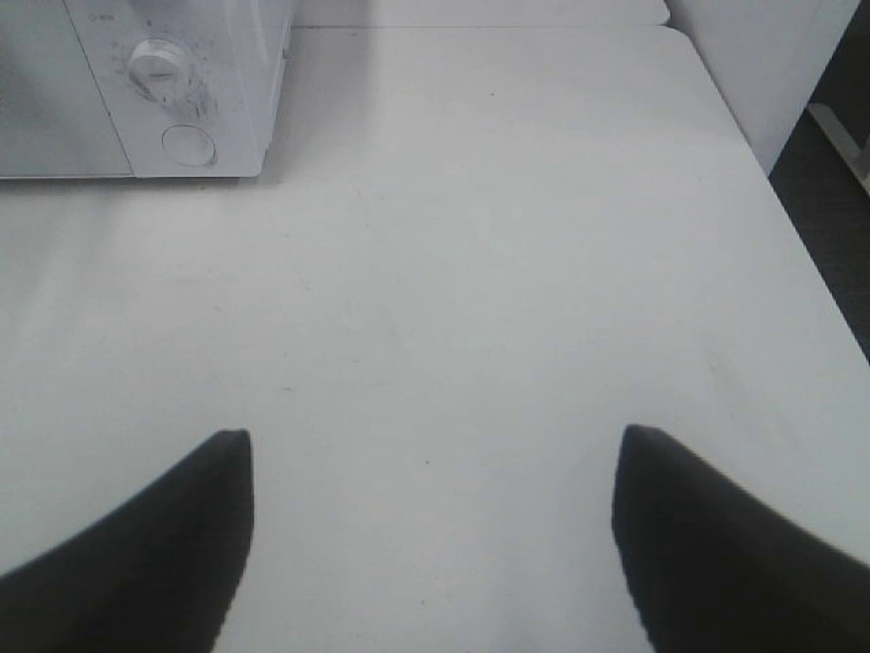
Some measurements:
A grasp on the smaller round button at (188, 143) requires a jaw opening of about 35 mm.
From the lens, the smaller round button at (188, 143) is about 481 mm away.
